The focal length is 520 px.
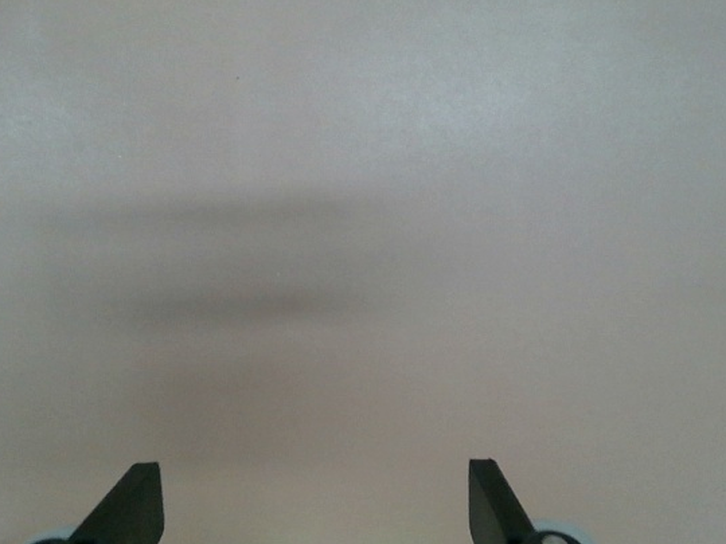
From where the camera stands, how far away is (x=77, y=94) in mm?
550

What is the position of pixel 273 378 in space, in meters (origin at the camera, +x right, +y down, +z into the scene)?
(-0.109, 0.129, 0.629)

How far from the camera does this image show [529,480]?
0.66m

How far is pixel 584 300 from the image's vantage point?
23.64 inches

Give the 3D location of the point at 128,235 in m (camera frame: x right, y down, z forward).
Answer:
(-0.269, -0.042, 0.588)

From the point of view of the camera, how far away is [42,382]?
632 millimetres

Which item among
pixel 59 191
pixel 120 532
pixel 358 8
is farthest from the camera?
pixel 59 191

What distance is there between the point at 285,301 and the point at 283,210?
107 mm

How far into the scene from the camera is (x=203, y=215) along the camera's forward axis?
582 millimetres

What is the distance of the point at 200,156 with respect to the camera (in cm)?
56.6

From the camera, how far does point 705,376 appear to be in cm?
62.1

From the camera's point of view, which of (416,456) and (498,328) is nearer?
(498,328)

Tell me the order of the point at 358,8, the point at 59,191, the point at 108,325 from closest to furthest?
the point at 358,8, the point at 59,191, the point at 108,325

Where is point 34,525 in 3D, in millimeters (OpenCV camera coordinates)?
(-445, 344, 682)

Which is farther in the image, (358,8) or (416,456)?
(416,456)

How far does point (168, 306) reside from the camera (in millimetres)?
609

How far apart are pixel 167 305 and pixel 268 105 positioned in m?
0.26

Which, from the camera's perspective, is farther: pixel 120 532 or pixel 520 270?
pixel 520 270

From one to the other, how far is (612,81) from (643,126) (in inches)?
2.32

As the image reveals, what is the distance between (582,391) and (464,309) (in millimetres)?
180

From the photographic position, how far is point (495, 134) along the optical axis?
0.56 m

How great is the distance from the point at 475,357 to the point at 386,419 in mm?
133

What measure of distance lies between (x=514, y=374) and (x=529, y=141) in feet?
0.89
